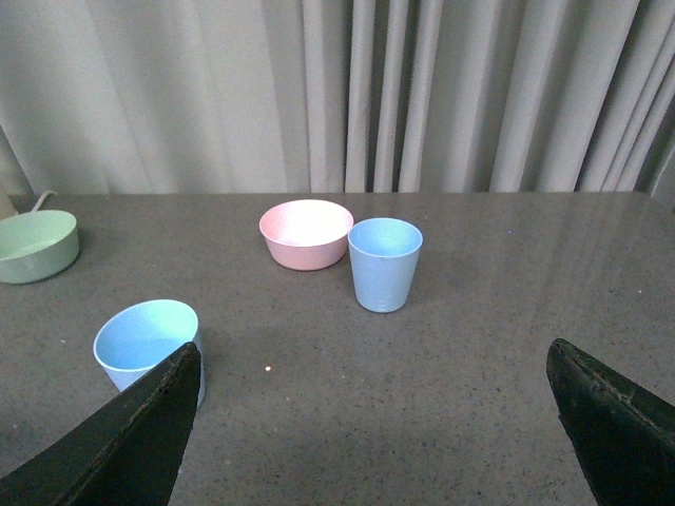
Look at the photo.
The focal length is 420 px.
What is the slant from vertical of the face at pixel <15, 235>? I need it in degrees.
31 deg
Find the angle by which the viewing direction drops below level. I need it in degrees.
33 deg
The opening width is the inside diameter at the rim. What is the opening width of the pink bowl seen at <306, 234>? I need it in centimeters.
11.5 centimeters
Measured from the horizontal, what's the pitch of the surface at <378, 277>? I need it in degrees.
82 deg
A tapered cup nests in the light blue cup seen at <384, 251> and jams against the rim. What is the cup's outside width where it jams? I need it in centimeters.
7.1 centimeters
